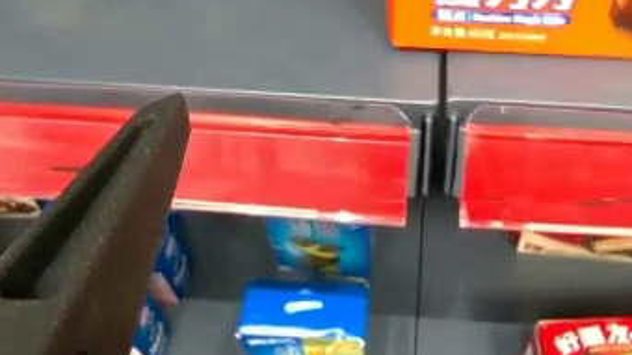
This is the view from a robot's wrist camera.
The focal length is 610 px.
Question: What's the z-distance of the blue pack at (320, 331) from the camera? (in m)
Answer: 0.480 meters

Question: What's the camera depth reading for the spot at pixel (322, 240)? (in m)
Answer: 0.574 meters

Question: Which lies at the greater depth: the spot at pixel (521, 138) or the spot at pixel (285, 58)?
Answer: the spot at pixel (285, 58)

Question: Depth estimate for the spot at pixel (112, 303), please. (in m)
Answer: 0.091 meters

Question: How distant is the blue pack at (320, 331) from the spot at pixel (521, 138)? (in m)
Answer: 0.315 meters

